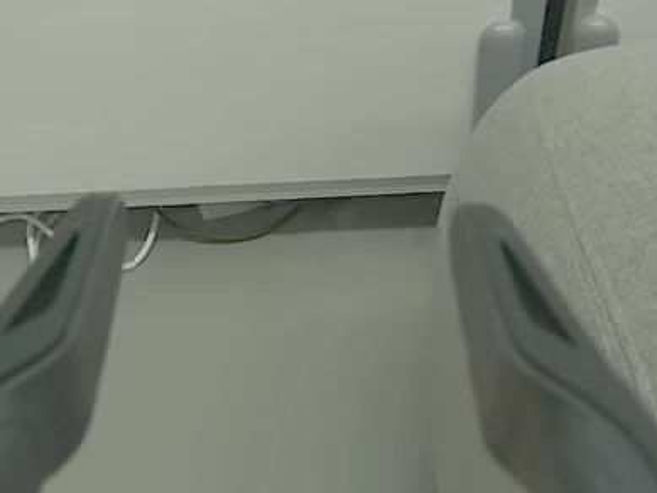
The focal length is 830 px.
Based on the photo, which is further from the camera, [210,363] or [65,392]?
[210,363]

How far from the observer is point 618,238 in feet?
1.04

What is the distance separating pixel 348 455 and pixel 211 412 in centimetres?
11.7

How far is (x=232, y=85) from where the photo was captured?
0.72m

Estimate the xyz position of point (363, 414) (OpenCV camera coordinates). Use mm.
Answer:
(27, 134, 675)

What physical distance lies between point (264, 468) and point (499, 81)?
0.38 m

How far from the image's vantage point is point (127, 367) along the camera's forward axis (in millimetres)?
711

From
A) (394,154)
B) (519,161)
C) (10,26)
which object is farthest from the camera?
(394,154)

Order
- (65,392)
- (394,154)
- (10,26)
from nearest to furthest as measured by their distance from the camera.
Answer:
(65,392) < (10,26) < (394,154)

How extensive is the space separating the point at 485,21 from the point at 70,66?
0.36 metres

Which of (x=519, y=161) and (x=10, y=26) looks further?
(x=10, y=26)

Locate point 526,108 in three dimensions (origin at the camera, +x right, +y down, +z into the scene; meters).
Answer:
(0.100, -0.071, 0.422)

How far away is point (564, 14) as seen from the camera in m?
0.70

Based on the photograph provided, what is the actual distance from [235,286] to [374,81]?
23.5 cm

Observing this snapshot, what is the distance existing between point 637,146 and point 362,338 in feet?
1.37

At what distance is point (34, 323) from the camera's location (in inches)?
3.27

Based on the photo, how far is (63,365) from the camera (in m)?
0.08

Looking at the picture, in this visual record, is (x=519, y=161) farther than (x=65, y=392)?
Yes

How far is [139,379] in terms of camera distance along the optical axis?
0.70 m

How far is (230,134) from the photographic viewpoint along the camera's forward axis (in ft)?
2.46

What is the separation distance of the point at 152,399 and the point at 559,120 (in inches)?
16.96

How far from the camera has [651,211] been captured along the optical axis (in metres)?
0.32

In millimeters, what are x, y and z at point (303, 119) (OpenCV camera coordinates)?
(-24, -117, 744)
